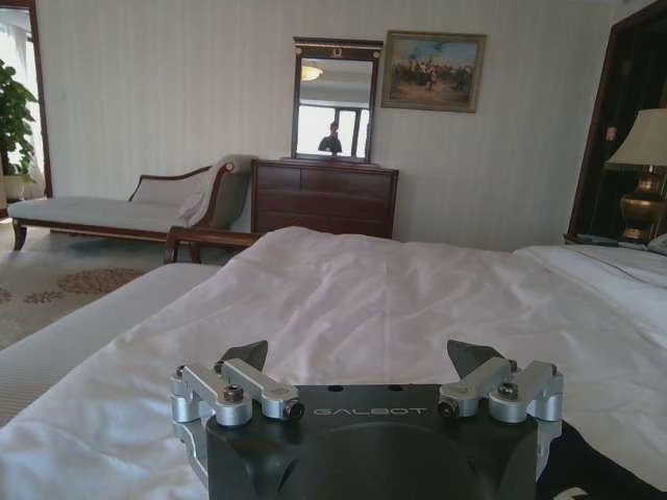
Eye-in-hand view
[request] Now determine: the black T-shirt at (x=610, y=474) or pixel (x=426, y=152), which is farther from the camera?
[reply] pixel (x=426, y=152)
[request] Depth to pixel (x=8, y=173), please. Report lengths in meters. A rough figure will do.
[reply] 4.7
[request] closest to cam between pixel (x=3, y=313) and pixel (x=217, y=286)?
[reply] pixel (x=217, y=286)
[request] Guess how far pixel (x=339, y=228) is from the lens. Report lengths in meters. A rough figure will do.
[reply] 3.3
